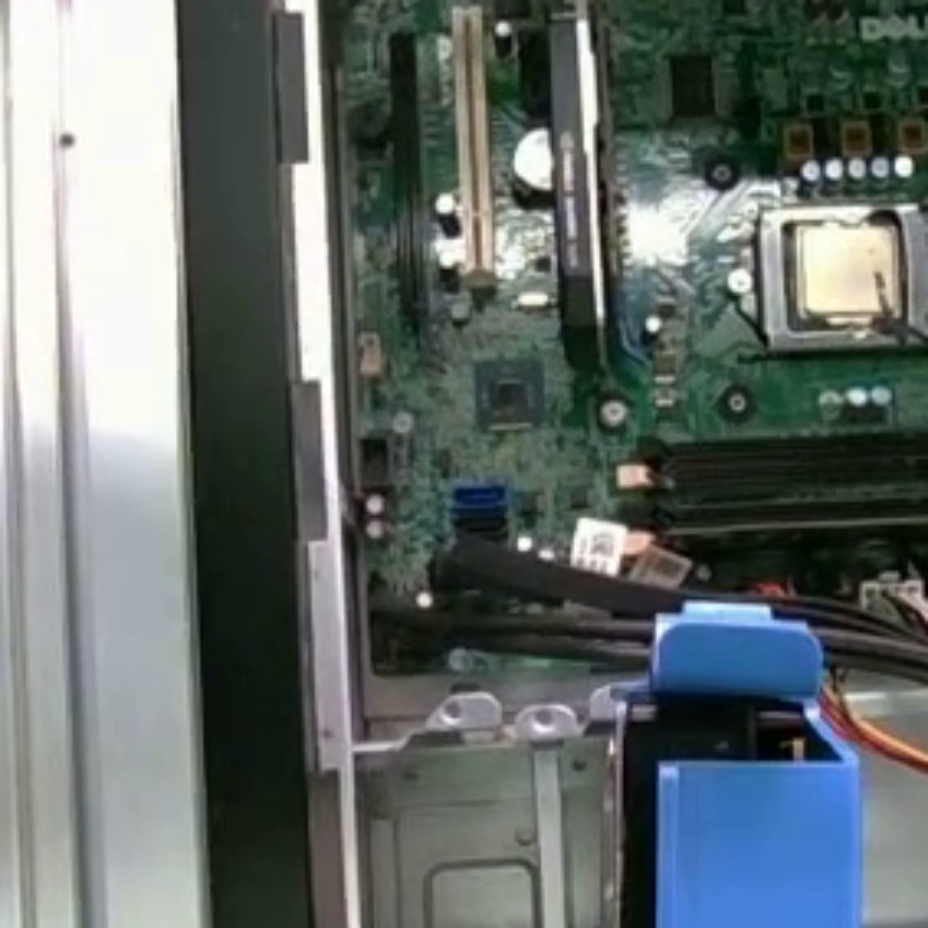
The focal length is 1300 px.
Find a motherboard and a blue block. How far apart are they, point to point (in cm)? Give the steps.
Motherboard: pixel (736, 300), depth ~ 40.9 cm
Blue block: pixel (759, 883), depth ~ 11.6 cm
Offset in the image plane ~ 13.4 cm
Depth offset = 40.9 - 11.6 = 29.3 cm
Straight-line distance = sqrt(offset in the image plane**2 + depth offset**2) = sqrt(13.4**2 + 29.3**2) = 32.2 cm
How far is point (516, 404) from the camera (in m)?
0.41
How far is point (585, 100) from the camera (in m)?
0.34
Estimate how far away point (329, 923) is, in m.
0.25
